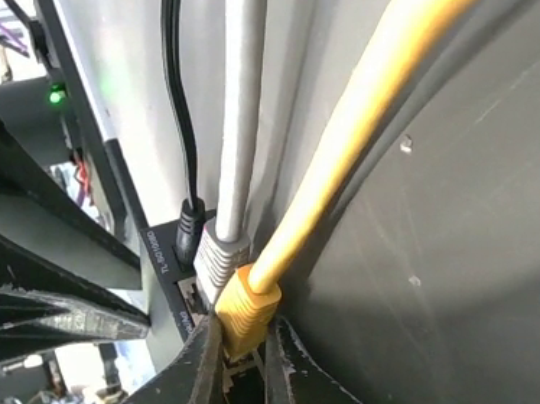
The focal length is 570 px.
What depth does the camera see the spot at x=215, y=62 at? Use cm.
14.3

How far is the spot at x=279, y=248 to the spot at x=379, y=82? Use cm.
4.7

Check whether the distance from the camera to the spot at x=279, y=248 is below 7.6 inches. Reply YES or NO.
YES

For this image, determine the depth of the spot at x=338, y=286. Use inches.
4.4

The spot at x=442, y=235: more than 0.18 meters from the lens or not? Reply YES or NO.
NO

